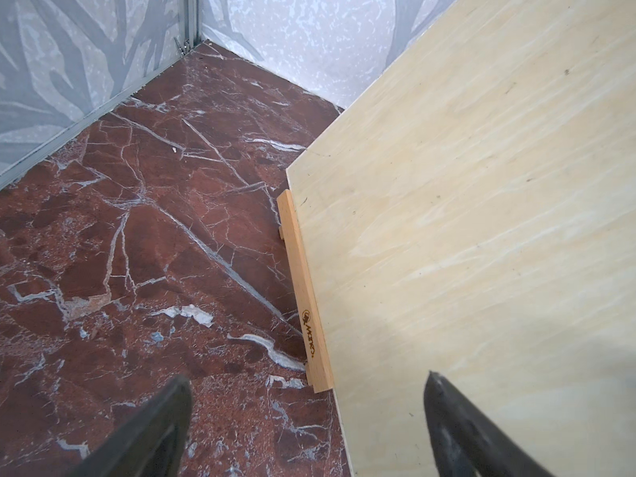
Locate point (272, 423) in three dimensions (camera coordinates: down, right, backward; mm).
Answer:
(151, -40, -233)

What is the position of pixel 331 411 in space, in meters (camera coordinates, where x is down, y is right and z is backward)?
(0.153, 0.013, -0.256)

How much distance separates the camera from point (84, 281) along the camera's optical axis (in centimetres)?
23.4

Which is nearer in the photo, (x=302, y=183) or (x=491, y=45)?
(x=491, y=45)

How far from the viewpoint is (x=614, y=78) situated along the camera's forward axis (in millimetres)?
146

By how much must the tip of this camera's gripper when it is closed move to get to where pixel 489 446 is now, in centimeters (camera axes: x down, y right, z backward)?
(-0.4, 4.5, 3.1)

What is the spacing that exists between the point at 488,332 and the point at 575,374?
0.122 ft

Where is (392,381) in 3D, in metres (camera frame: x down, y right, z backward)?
(0.093, 0.051, -0.189)

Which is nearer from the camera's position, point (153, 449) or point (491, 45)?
point (153, 449)

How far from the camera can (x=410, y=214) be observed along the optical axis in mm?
205

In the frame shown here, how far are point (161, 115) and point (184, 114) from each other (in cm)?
3.0

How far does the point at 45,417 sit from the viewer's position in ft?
0.602

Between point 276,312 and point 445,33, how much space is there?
277 mm

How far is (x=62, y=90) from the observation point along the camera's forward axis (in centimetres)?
33.3

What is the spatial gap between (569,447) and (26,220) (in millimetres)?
423

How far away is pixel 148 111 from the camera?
36.4 centimetres

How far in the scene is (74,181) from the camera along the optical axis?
27.6 cm

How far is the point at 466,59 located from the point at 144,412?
0.865 ft

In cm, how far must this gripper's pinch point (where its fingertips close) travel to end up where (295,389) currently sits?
18.0

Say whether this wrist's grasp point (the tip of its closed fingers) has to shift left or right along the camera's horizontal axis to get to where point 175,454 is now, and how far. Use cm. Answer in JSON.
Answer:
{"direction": "left", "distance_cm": 4.1}

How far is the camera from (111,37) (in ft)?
1.235

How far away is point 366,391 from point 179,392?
0.152 metres

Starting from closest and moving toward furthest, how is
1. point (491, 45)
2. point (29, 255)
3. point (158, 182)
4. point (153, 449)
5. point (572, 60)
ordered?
1. point (153, 449)
2. point (572, 60)
3. point (491, 45)
4. point (29, 255)
5. point (158, 182)

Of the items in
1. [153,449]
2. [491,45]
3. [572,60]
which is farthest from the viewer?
[491,45]

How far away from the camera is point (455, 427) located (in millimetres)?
76

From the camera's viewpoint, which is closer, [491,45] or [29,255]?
[491,45]

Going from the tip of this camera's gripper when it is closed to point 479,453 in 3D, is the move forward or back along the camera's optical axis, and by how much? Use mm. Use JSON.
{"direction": "back", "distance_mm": 29}
